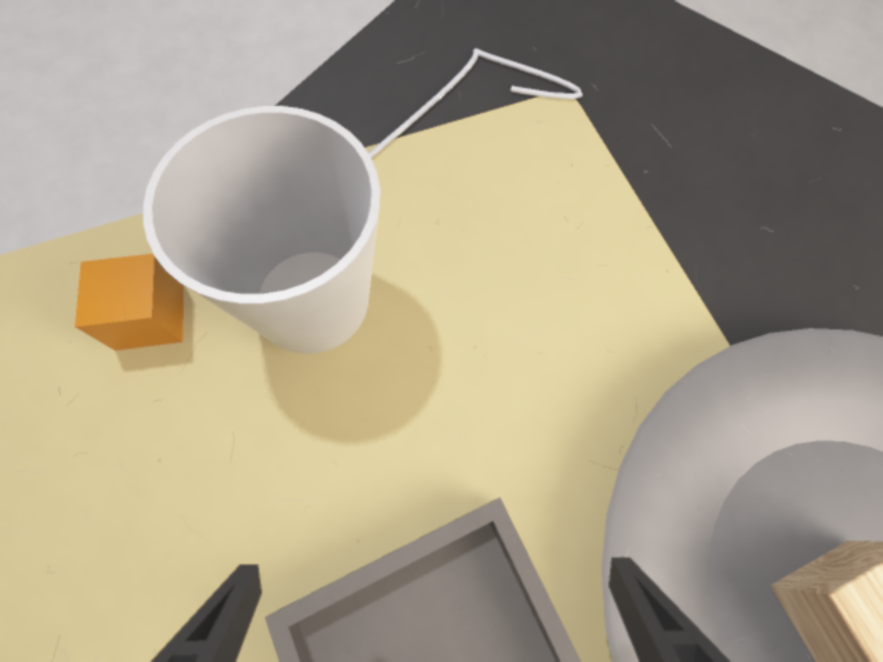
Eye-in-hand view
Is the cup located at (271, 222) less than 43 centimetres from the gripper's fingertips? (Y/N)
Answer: Y
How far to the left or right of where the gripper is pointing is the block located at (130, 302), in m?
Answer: left by 0.136 metres
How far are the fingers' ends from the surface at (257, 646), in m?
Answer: 0.130 metres
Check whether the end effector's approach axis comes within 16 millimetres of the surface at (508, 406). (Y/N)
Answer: N
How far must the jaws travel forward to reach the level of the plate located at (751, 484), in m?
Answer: 0.099 metres
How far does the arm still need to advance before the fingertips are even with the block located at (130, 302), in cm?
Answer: 11.9 centimetres
